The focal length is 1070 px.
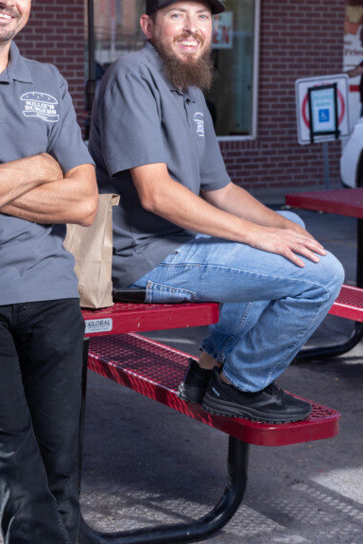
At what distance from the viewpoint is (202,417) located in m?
3.85

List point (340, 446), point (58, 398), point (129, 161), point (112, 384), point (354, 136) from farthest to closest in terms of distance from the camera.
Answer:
1. point (354, 136)
2. point (112, 384)
3. point (340, 446)
4. point (129, 161)
5. point (58, 398)

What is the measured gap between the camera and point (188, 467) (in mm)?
4732

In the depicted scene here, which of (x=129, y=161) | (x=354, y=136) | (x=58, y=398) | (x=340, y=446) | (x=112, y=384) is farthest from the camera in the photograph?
(x=354, y=136)

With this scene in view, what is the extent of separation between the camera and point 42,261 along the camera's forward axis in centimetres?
304

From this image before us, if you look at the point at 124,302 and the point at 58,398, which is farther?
the point at 124,302

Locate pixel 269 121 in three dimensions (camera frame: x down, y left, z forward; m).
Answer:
(-1.99, -1.17, 14.14)

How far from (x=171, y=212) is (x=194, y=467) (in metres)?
1.53

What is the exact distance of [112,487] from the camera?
14.7ft

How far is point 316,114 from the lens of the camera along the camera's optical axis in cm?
1279

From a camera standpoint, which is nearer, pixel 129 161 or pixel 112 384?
pixel 129 161

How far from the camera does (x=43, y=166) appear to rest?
3.08 metres

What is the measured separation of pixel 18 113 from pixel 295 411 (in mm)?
1425

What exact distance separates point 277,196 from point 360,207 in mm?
7962

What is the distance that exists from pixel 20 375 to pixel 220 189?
150cm

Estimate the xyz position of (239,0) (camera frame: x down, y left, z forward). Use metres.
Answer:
(-3.57, -0.77, 13.99)

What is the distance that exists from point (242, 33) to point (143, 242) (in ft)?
35.3

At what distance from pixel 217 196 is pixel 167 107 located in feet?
1.74

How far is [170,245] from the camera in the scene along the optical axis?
12.5 feet

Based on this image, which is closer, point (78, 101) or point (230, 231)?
point (230, 231)

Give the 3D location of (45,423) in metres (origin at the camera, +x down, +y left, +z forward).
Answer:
(0.41, 0.37, 2.92)

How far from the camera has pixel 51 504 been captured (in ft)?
8.95

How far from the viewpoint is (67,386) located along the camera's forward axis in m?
2.96
